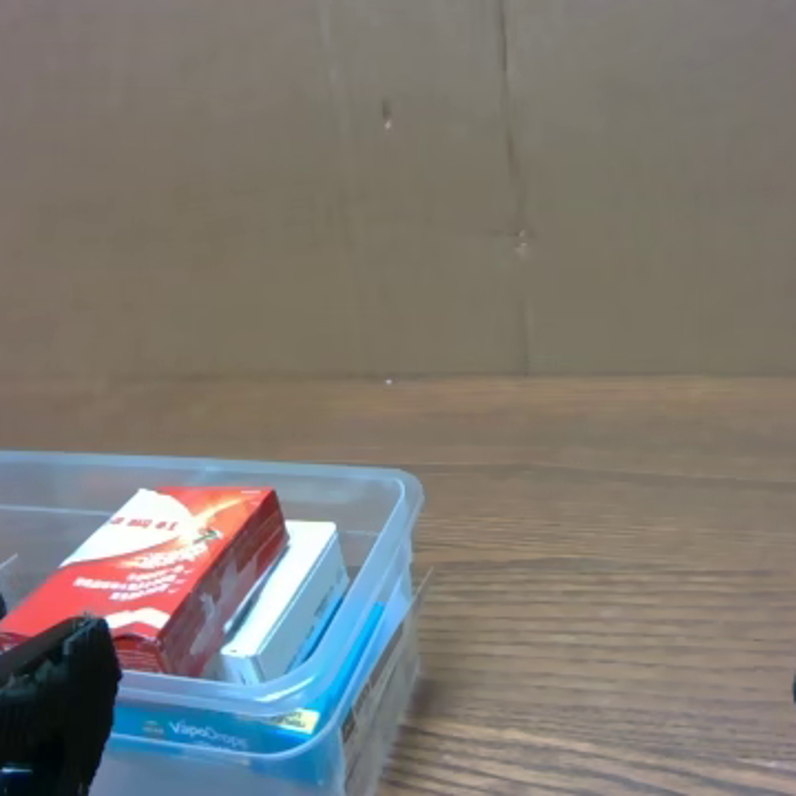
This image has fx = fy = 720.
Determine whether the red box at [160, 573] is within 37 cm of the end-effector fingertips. Yes.
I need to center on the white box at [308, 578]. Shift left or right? left
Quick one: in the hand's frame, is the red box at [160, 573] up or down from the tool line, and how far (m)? The up/down offset of the red box at [160, 573] from the tool axis, in the tool frame, is 0.098 m down.
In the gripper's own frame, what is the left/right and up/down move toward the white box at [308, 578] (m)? The in-plane displacement from the gripper axis to the white box at [308, 578] amounts to 0.059 m to the left and 0.123 m down.
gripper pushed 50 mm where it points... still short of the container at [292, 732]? Yes.
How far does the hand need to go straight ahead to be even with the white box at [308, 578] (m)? The white box at [308, 578] is 0.169 m ahead.
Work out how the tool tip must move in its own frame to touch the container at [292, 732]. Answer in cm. You'd move 4.7 cm to the left, 11.2 cm down and 8.3 cm forward.
